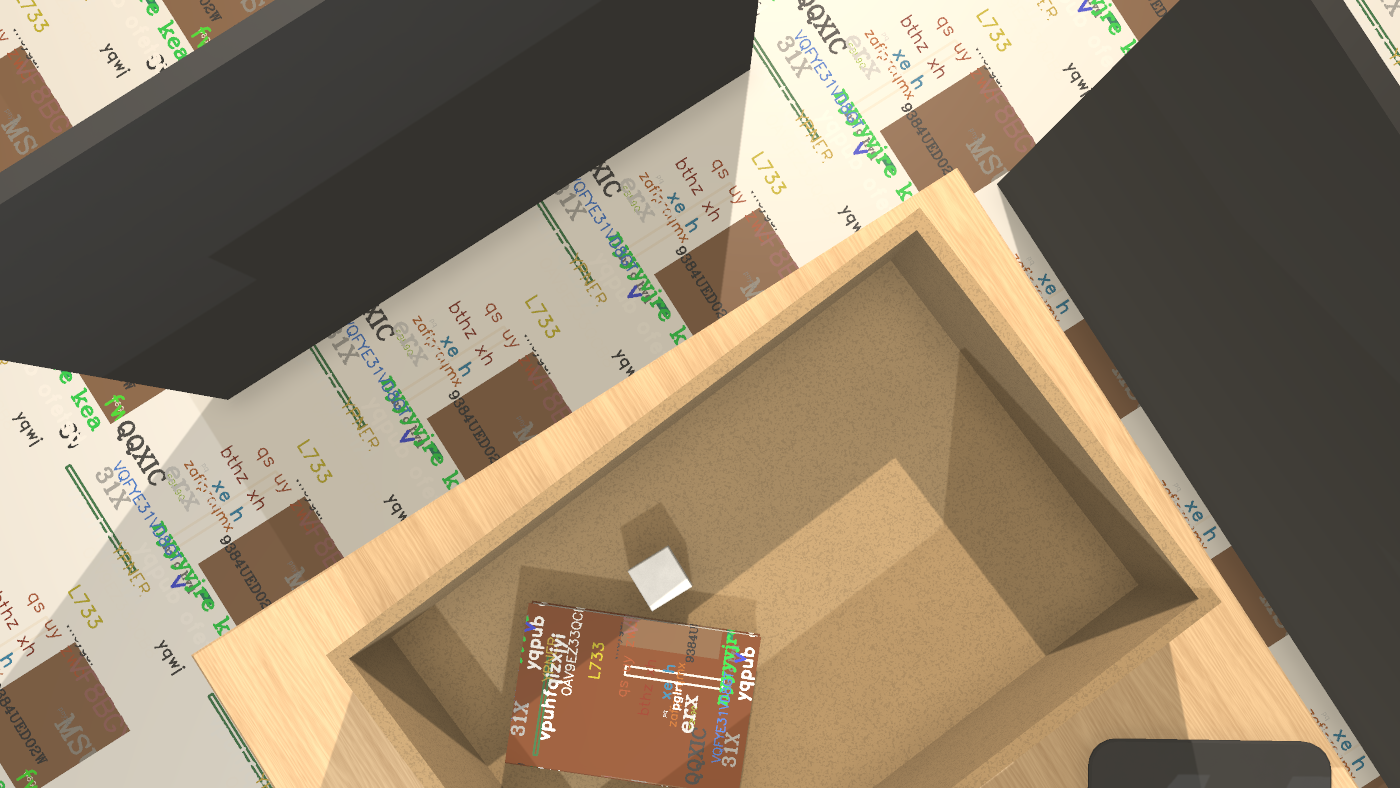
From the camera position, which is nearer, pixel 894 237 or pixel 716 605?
pixel 894 237

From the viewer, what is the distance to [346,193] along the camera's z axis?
79.49 inches

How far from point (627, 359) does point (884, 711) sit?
1017 millimetres

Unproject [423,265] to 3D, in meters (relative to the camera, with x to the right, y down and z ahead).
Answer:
(-0.372, -0.173, 2.640)

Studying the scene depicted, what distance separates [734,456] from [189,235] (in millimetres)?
544

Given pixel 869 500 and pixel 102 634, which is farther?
pixel 102 634

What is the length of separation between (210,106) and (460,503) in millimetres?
461

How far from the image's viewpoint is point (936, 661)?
1.790m

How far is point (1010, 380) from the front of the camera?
1.672 metres

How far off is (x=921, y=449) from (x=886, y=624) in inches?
6.42

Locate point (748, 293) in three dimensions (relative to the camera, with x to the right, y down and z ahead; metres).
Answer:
(0.067, -0.139, 2.714)

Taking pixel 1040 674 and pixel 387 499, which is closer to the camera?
pixel 1040 674

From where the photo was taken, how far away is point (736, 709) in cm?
175.3

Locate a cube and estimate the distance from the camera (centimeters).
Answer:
(660, 578), 175.2 centimeters

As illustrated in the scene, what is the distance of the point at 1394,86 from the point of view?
4.723 feet

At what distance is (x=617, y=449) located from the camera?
1582 millimetres

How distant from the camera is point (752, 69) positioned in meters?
2.728

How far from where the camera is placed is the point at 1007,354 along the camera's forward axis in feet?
5.260
